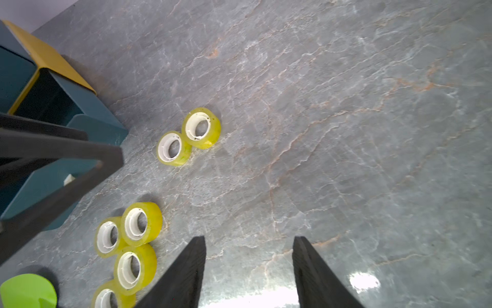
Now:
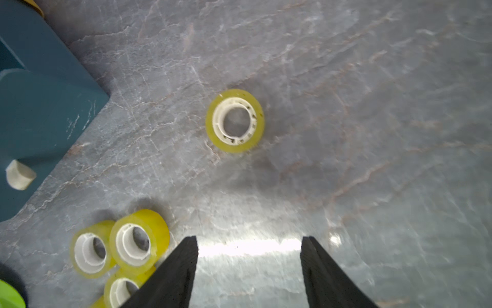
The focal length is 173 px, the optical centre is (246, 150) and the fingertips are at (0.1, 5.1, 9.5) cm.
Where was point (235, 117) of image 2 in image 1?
[203, 126]
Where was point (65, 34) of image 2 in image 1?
[107, 101]
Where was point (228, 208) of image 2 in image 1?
[201, 189]
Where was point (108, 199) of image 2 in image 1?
[123, 200]
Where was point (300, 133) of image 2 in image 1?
[243, 128]
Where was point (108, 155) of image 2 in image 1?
[125, 168]
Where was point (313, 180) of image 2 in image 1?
[255, 157]
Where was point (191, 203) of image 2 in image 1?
[176, 191]
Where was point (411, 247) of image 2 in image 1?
[330, 191]
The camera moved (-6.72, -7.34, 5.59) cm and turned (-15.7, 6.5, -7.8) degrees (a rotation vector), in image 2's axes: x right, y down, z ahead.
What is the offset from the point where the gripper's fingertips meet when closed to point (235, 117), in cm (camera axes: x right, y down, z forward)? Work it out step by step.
In image 1: (203, 126)
Lens distortion: small
Without the rotation = (203, 126) rotated by (15.7, -6.5, 7.8) degrees = (184, 65)
Disparity in y = 65 - 117 = -52 px
Pixels from centre = 65 - 150 = -85 px
Depth = (focal length * move down - pixels from centre * move ahead) / disparity = (173 * (-7.34) - (-85) * 5.59) / (-52) = (-1269.82 - (-475.15)) / (-52) = -794.67 / (-52) = 15.3 cm
Right of the camera: about -1.0 cm
Down from the camera: about -2.7 cm
Offset = (right, down, depth) - fingertips = (-1.0, -2.7, 15.3) - (0.1, 5.1, 9.5) = (-1.1, -7.8, 5.8) cm
Between the fingers? no
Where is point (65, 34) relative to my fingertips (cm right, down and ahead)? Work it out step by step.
In image 1: (107, 101)
Lens distortion: small, but non-square pixels can throw off triangulation
Estimated depth: about 17.8 cm
Right of the camera: about -18.8 cm
Down from the camera: about -11.2 cm
Offset = (right, down, depth) - fingertips = (-18.8, -11.2, 17.8) - (0.1, 5.1, 9.5) = (-18.9, -16.3, 8.3) cm
Between the fingers? no
